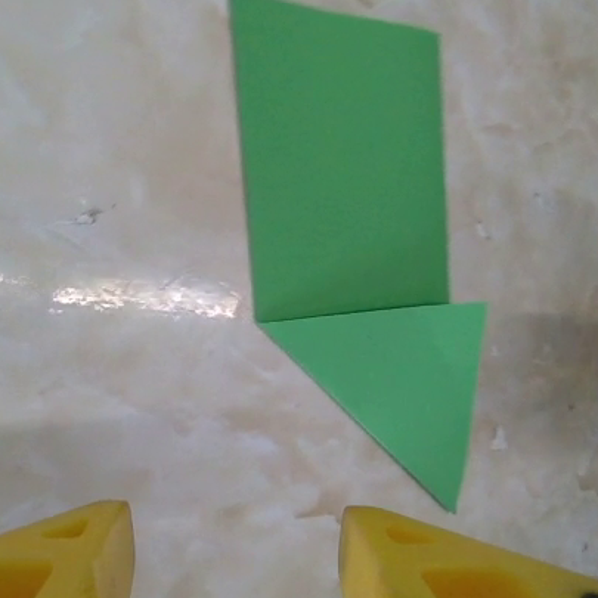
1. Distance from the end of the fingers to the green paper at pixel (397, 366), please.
14.5 cm.
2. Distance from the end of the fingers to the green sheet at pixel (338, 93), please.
15.9 cm.
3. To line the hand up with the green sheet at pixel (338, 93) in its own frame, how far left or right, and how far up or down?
3.5 cm right, then 5.5 cm up.
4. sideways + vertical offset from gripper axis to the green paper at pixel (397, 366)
6.2 cm right, then 4.2 cm down.
